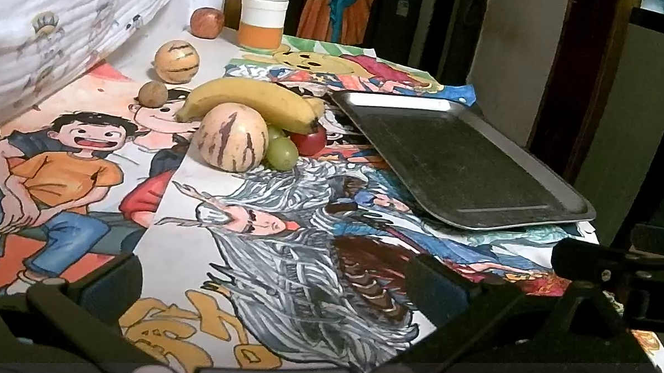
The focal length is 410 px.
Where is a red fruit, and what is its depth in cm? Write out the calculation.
Location: (207, 23)
Edges: (189, 23), (224, 23)
Size in pixels = 224 - 189 = 35 px
True size ≈ 6.5 cm
Depth = focal length × true size / size in pixels = 410 × 6.5 / 35 = 76.1 cm
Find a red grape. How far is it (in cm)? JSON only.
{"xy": [310, 140], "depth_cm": 35.0}
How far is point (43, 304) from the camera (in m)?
0.076
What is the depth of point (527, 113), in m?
1.257
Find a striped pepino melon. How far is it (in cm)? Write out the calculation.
Location: (232, 137)
Edges: (200, 122), (265, 153)
Size in pixels = √((265 - 200)² + (153 - 122)²) = 72 px
True size ≈ 5.3 cm
Depth = focal length × true size / size in pixels = 410 × 5.3 / 72 = 30.2 cm
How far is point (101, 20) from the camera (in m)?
0.383
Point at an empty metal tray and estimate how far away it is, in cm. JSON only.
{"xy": [459, 156], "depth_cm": 42.0}
